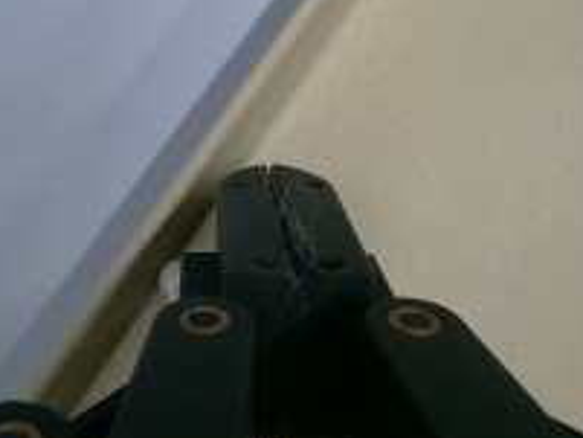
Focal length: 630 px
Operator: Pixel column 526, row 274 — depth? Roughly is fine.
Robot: 127 millimetres
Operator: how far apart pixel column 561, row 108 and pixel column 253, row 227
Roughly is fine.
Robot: 83 millimetres
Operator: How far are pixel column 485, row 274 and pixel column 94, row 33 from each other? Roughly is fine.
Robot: 91 millimetres
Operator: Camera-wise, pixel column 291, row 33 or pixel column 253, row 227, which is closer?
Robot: Pixel column 253, row 227
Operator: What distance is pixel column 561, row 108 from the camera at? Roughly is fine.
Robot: 136 millimetres
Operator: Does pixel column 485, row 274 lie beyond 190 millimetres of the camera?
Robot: Nope
